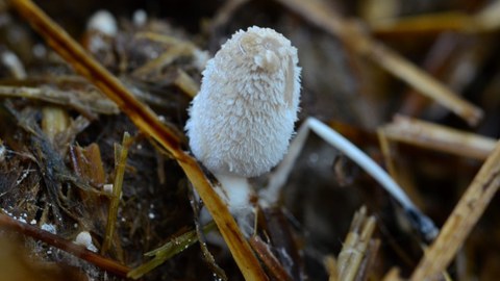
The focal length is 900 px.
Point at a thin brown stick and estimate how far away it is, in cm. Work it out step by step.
Position in the image: (439, 137)
Endpoints: (383, 126), (493, 149)
Size in the image = sqrt((493 - 383)^2 + (149 - 126)^2) = 112 px
Real size ≈ 2.0 cm
Distance from the camera = focal length * real size / size in the image = 900 * 2.0 / 112 = 16.1 cm
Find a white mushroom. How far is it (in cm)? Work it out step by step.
Position in the image: (246, 111)
Endpoints: (244, 232), (263, 28)
Size in the image = sqrt((263 - 244)^2 + (232 - 28)^2) = 205 px
Real size ≈ 2.7 cm
Distance from the camera = focal length * real size / size in the image = 900 * 2.7 / 205 = 11.9 cm
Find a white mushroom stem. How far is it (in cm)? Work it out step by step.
Position in the image: (355, 157)
Endpoints: (289, 151), (436, 230)
Size in the image = sqrt((436 - 289)^2 + (230 - 151)^2) = 167 px
Real size ≈ 2.6 cm
Distance from the camera = focal length * real size / size in the image = 900 * 2.6 / 167 = 14.0 cm
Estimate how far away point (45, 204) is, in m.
0.120
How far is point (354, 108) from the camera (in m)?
0.182
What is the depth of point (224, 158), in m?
0.121
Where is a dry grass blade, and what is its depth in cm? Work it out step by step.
Position in the image: (116, 190)
Endpoints: (104, 253), (127, 132)
Size in the image = sqrt((127 - 104)^2 + (253 - 132)^2) = 123 px
Real size ≈ 1.7 cm
Distance from the camera = focal length * real size / size in the image = 900 * 1.7 / 123 = 12.4 cm
